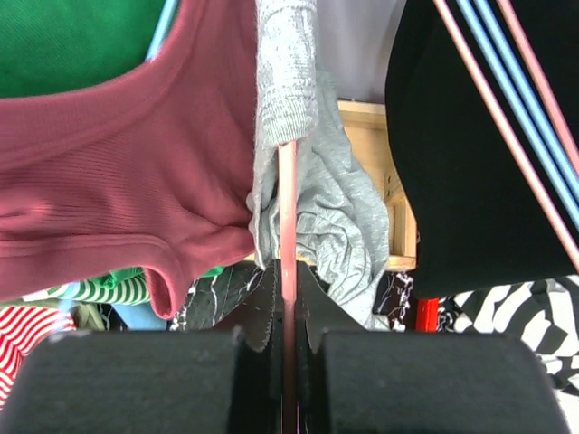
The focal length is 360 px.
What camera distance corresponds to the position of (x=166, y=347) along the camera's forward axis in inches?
1.29

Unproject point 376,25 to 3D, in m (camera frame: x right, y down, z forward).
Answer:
(0.099, -0.231, 0.416)

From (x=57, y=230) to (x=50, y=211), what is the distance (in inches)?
0.40

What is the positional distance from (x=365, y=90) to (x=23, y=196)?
1.683ft

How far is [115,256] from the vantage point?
17.0cm

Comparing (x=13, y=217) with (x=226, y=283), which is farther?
(x=226, y=283)

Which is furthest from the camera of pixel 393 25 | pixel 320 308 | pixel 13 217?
pixel 393 25

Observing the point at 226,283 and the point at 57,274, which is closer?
the point at 57,274

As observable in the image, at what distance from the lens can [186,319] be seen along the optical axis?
490 mm

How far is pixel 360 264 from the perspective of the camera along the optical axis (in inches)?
16.94

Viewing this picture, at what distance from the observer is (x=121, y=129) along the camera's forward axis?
0.16 metres

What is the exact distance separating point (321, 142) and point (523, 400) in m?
0.41

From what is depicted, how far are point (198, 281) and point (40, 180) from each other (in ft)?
1.27

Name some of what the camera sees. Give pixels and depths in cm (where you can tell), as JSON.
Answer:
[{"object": "pink hanger", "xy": [287, 199]}, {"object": "rack", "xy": [403, 235], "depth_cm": 48.6}]

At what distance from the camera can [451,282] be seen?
0.31 m

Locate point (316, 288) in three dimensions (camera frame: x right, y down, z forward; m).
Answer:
(0.007, 0.020, 0.107)

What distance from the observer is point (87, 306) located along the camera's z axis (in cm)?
41.6

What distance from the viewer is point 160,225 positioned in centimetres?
20.0
